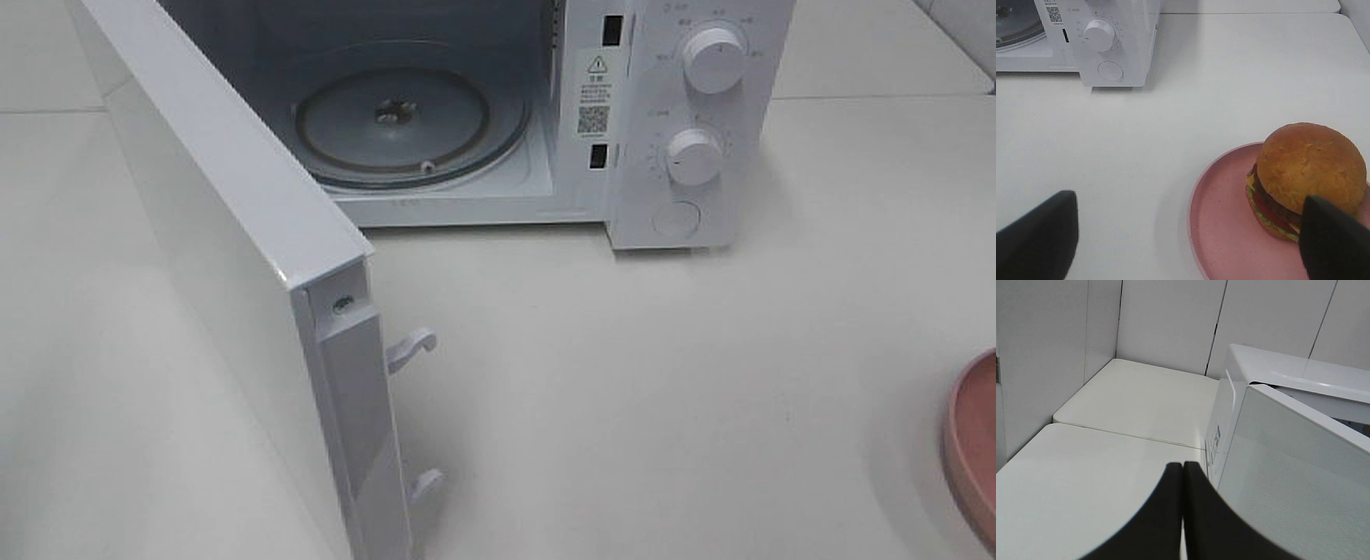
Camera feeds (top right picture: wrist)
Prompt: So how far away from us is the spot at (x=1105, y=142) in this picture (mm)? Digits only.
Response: 455

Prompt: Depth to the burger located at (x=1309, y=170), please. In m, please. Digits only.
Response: 0.293

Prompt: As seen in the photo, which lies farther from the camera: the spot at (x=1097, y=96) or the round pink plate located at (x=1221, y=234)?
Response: spot at (x=1097, y=96)

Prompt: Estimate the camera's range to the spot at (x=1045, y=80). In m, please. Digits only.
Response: 0.544

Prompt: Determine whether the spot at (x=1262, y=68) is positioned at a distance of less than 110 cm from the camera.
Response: Yes

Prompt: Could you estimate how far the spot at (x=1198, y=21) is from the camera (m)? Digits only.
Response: 0.636

